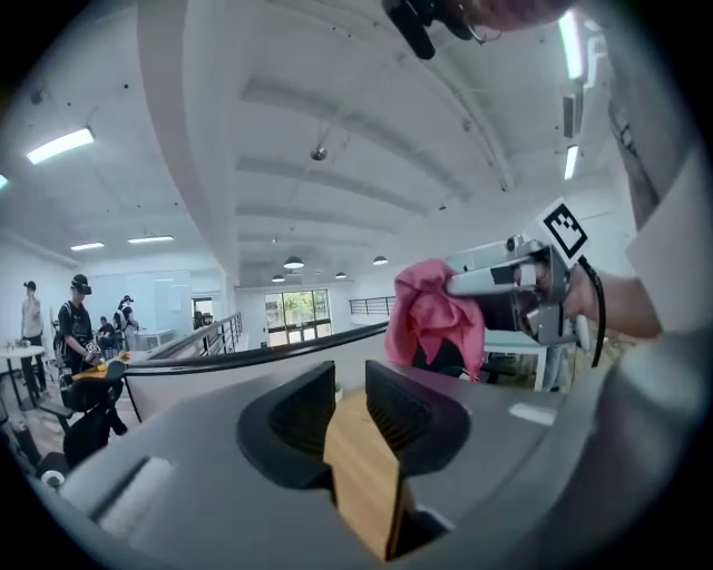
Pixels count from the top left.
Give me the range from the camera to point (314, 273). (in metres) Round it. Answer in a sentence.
It's roughly 6.8 meters from the lens.
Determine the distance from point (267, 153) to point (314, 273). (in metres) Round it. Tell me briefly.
Roughly 4.9 meters.
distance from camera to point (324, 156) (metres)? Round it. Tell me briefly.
Close to 1.8 meters.
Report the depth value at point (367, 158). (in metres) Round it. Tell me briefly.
Close to 2.8 meters.
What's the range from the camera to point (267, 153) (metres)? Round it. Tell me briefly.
Close to 2.3 meters.
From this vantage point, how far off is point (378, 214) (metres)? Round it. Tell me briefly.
5.1 meters, roughly.
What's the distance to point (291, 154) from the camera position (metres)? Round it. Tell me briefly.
Roughly 2.5 meters from the viewpoint.
